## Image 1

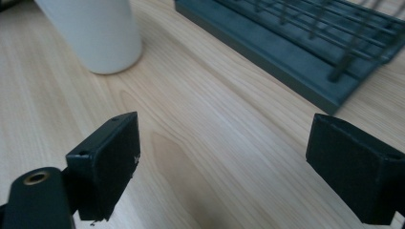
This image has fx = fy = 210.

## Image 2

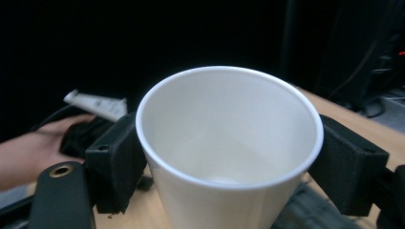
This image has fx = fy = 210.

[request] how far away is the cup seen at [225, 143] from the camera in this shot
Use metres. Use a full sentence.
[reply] The camera sees the cup seen at [225, 143] at a depth of 0.124 m.
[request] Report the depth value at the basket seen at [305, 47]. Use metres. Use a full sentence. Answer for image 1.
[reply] Seen from the camera, the basket seen at [305, 47] lies at a depth of 0.187 m.
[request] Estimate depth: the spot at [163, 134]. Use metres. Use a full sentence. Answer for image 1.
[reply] In camera coordinates, the spot at [163, 134] has a depth of 0.168 m.
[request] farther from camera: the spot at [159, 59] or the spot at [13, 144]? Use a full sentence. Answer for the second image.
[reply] When the spot at [159, 59] and the spot at [13, 144] are compared by camera distance, the farther is the spot at [159, 59].
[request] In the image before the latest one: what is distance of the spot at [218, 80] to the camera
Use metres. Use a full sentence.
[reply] Seen from the camera, the spot at [218, 80] lies at a depth of 0.199 m.
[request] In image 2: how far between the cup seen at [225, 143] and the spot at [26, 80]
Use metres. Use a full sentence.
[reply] The vector from the cup seen at [225, 143] to the spot at [26, 80] has a length of 0.726 m.
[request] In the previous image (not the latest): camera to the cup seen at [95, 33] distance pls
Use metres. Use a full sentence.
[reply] The cup seen at [95, 33] has a depth from the camera of 0.170 m.
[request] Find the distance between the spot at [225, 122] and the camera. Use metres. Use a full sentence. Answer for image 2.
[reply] The distance from the camera to the spot at [225, 122] is 0.115 m.
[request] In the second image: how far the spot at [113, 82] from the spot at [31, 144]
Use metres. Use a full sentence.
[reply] The distance of the spot at [113, 82] from the spot at [31, 144] is about 0.589 m.
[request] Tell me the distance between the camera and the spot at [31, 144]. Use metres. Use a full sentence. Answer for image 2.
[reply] The spot at [31, 144] sits 0.247 m from the camera.
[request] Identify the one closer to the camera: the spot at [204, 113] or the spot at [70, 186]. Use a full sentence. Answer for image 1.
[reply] Of the spot at [204, 113] and the spot at [70, 186], the one in front from the camera's view is the spot at [70, 186].
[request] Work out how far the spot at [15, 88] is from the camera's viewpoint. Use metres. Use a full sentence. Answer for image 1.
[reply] The spot at [15, 88] sits 0.208 m from the camera.
